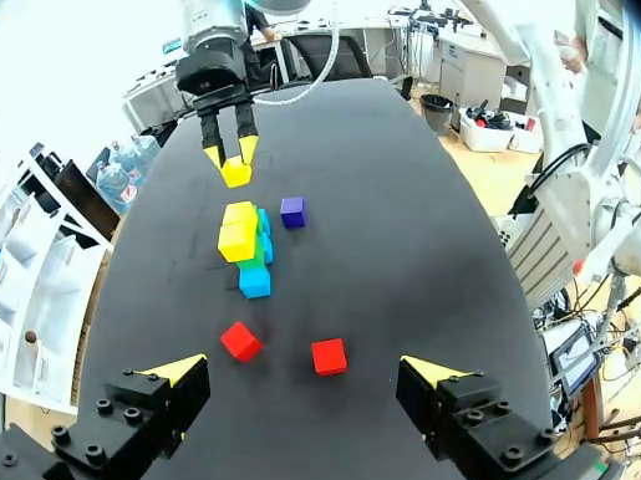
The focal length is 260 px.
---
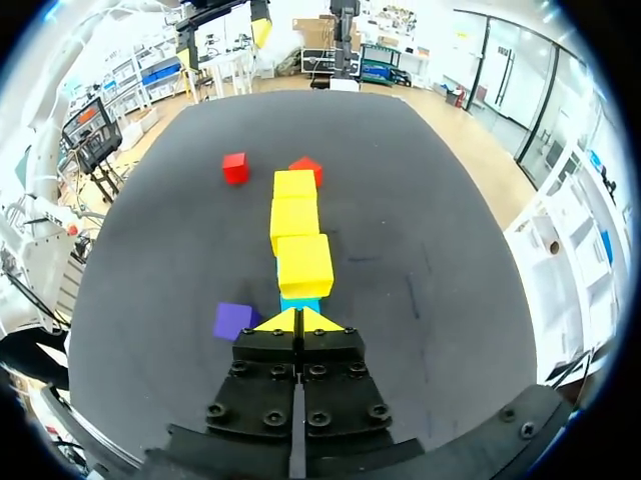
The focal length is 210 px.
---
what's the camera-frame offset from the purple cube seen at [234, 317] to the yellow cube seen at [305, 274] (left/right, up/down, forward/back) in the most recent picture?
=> 0.057 meters to the right; 0.045 meters up; 0.039 meters back.
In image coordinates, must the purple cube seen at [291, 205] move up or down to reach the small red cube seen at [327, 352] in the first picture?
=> Down.
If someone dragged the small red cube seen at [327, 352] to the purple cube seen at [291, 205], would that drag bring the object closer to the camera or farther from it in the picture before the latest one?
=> Farther.
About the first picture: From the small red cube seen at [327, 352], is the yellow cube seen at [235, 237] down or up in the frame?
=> Up.
